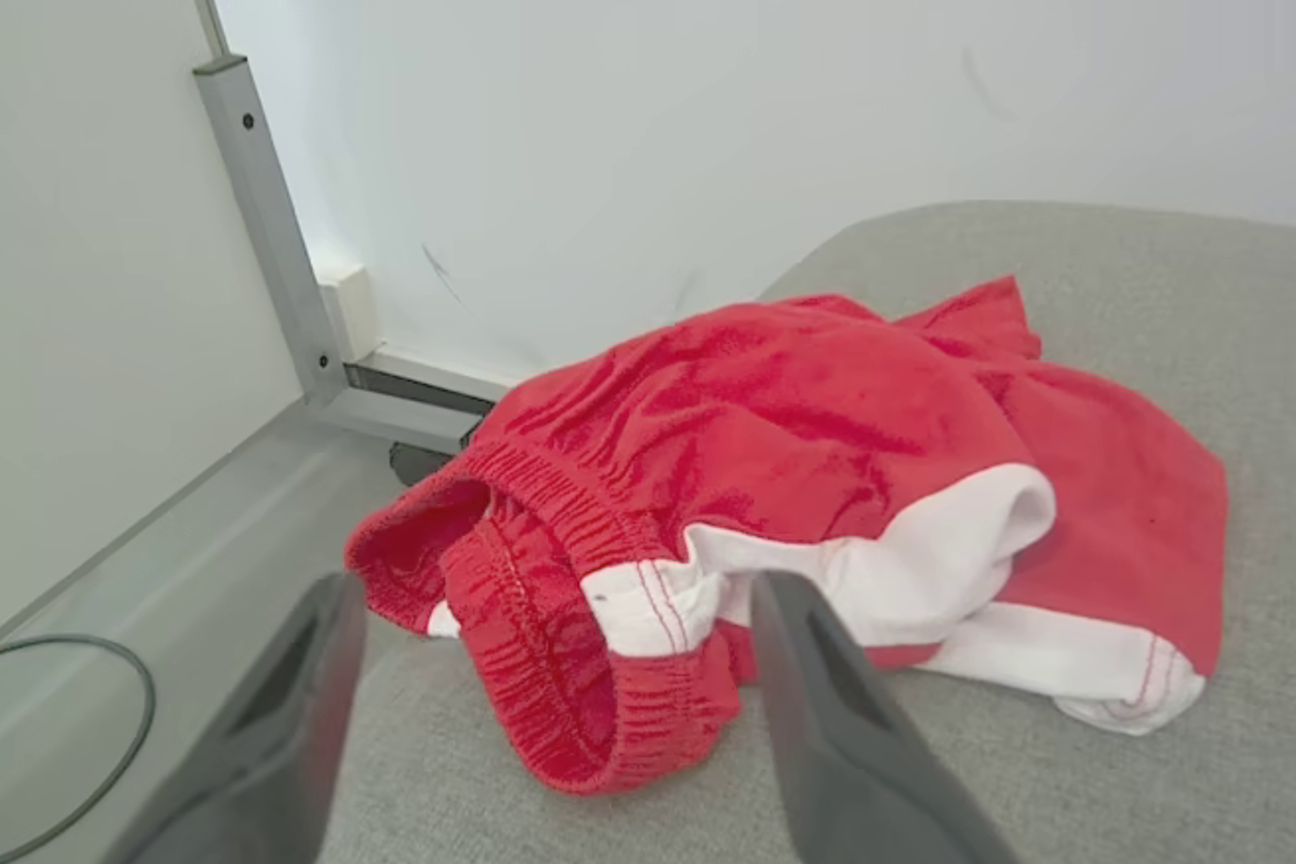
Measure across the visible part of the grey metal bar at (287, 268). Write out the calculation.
Physical span ≈ 28.4 cm
Endpoints: (218, 59), (332, 401)
Span in pixels = √((332 − 218)² + (401 − 59)²) = 360 px
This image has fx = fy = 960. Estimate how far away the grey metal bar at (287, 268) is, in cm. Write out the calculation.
Distance from the camera = focal length × physical span / span in pixels = 960 × 28.4 / 360 = 75.7 cm
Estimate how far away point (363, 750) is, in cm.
26.4
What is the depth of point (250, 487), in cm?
92.2
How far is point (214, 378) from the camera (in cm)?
79.0
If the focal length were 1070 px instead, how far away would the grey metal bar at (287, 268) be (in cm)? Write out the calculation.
Distance from the camera = focal length × physical span / span in pixels = 1070 × 28.4 / 360 = 84.4 cm
